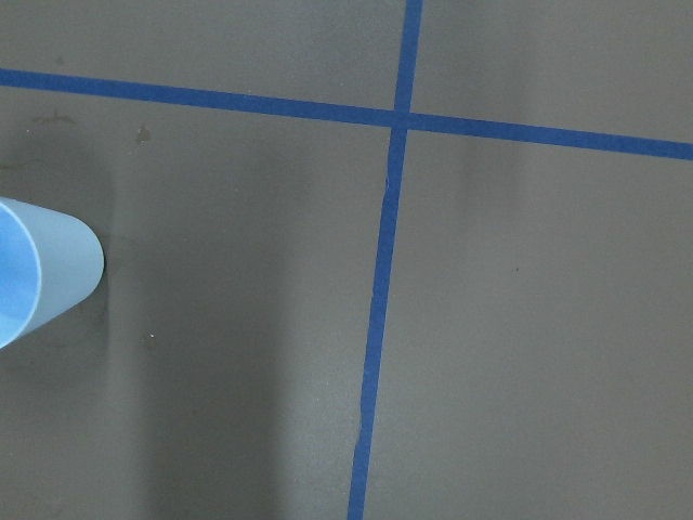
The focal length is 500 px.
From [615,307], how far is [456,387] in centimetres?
11.1

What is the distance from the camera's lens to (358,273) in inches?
12.16

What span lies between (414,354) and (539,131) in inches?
6.17

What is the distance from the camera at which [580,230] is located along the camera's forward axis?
1.011ft

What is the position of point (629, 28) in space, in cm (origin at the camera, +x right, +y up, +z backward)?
(17.0, 13.8, -29.9)

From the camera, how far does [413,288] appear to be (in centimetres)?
31.0

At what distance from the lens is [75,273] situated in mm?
264

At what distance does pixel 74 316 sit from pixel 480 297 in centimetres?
25.3

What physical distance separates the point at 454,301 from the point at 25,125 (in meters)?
0.28

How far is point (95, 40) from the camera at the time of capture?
29.8 cm

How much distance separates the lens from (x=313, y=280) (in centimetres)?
30.9

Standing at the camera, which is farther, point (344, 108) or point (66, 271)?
point (344, 108)

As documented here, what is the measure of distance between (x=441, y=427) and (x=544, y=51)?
23.9 centimetres

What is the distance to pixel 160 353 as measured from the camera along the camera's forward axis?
1.024 ft

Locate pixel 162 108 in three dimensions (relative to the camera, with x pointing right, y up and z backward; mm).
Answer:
(-111, 90, -301)

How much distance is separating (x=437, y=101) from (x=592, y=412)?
0.22 metres

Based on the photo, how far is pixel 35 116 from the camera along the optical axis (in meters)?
0.30

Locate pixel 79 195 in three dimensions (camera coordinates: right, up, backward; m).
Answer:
(-0.163, 0.038, -0.305)

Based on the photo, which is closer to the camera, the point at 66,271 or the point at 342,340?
the point at 66,271

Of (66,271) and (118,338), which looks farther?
(118,338)

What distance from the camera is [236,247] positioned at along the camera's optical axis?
1.009 ft
